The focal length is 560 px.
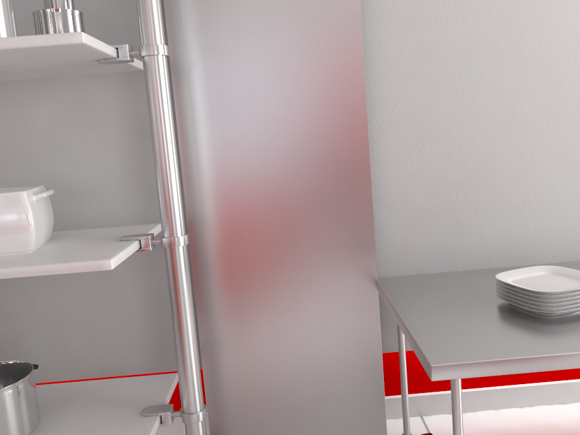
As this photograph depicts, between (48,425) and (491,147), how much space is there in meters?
1.60

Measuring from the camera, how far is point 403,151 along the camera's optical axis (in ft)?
6.09

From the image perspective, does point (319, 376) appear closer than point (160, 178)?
No

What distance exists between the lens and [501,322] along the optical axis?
4.49 ft

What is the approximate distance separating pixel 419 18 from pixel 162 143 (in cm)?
92

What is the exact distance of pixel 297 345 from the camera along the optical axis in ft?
6.17

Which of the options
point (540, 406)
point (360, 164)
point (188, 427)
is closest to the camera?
point (188, 427)

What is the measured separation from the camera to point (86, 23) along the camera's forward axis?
1789 millimetres

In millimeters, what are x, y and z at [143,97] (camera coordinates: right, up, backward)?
(-471, 386, -1825)

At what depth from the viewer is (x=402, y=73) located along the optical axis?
5.97ft

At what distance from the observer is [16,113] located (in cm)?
183

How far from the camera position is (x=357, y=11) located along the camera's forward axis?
172 cm

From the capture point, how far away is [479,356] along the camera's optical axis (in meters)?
1.19

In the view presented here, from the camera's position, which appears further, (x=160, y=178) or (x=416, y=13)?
(x=416, y=13)

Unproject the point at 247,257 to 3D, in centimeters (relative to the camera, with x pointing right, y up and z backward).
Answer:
(-14, -13, -183)

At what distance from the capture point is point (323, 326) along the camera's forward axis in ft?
6.13

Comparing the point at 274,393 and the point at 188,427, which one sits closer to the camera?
the point at 188,427

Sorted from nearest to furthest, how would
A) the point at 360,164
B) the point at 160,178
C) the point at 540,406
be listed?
the point at 160,178 < the point at 360,164 < the point at 540,406

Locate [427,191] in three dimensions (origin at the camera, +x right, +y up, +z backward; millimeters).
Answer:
(460, 87, -1878)

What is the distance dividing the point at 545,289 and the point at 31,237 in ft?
4.32

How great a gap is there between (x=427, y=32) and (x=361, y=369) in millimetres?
1127

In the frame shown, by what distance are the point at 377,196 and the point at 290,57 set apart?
53 centimetres

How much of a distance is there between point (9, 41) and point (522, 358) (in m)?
1.28
